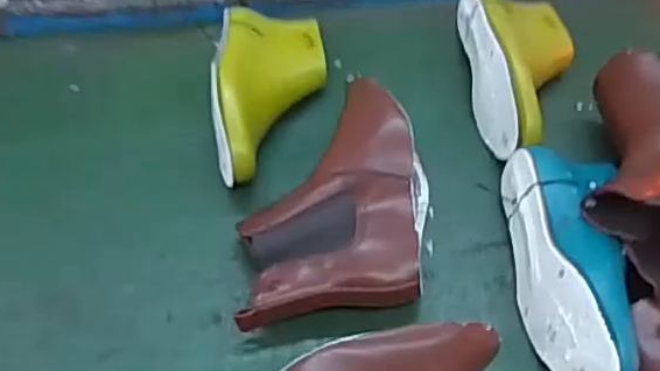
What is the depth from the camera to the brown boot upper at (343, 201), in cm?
63.3
